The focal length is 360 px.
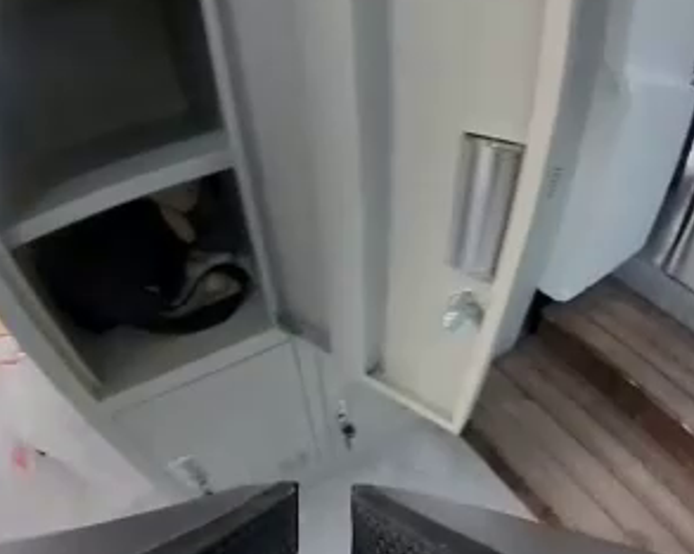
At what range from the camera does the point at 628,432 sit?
0.693 m

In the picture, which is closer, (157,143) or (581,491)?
(157,143)

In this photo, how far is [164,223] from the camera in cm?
49.2

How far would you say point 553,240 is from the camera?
733 millimetres

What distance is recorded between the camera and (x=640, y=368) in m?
0.731

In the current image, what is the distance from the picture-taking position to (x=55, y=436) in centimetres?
50.9

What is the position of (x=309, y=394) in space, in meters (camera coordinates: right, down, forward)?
(-0.060, 0.187, 0.548)

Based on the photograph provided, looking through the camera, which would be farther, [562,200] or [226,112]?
[562,200]

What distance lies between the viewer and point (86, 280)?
0.399 m

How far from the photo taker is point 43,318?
0.298 meters

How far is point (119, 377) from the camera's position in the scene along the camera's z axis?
38.3cm

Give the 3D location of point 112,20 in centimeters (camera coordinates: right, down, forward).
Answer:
(-37.9, -43.3, 46.1)

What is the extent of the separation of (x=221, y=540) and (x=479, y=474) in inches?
33.21

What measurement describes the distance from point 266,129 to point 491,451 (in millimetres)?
791

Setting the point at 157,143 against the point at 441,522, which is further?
the point at 157,143

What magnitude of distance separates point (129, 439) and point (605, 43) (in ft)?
3.179

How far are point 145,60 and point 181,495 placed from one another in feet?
2.479
